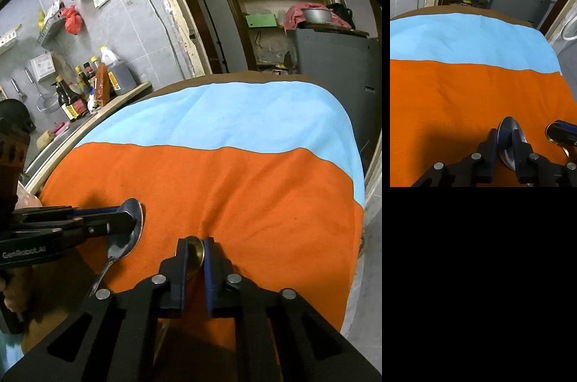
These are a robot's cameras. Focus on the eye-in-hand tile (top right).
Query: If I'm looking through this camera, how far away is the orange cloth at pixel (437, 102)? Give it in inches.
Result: Roughly 5 inches from the viewpoint.
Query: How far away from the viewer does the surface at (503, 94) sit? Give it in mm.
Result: Estimated at 146 millimeters.
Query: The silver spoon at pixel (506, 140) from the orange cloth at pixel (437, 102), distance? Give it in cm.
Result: Looks like 8 centimeters.
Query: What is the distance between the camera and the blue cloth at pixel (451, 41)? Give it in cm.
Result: It's about 17 centimeters away.
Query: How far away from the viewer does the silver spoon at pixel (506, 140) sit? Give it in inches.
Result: About 4 inches.
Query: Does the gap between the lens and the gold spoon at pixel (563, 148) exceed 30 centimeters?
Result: no
